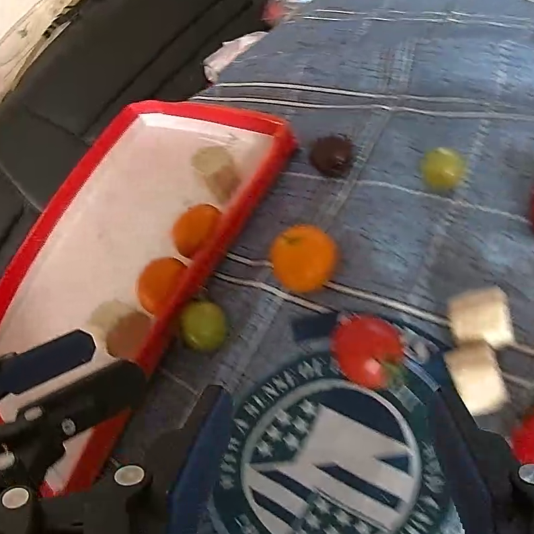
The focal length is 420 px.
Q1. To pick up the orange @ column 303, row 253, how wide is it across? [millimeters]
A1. 35 millimeters

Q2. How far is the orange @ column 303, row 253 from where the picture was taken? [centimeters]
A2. 20.8 centimeters

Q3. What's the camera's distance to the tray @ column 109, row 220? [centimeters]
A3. 31.4 centimeters

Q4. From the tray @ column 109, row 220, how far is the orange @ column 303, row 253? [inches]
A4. 8.1 inches

